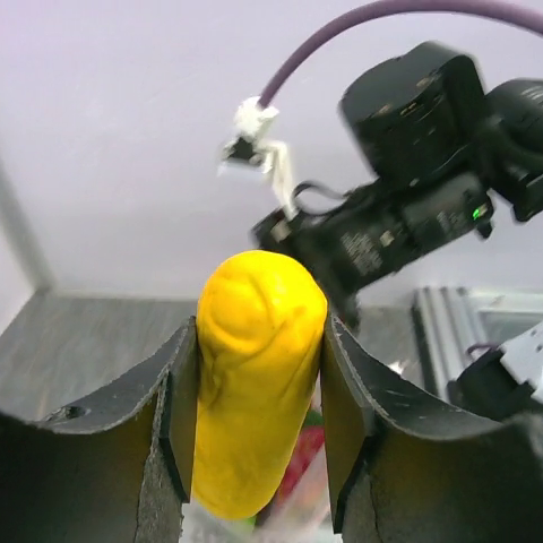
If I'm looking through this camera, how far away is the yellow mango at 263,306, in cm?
12.2 cm
